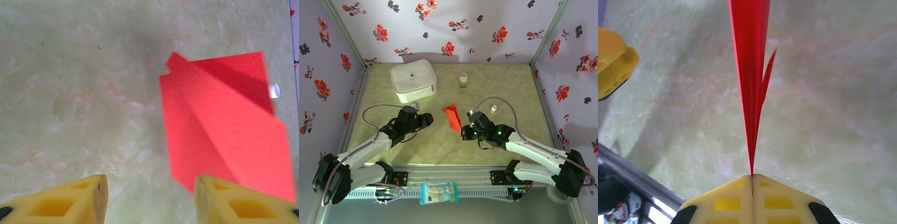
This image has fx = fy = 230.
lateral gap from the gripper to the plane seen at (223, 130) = 5.7 centimeters right
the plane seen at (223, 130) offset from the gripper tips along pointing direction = 7.8 centimeters
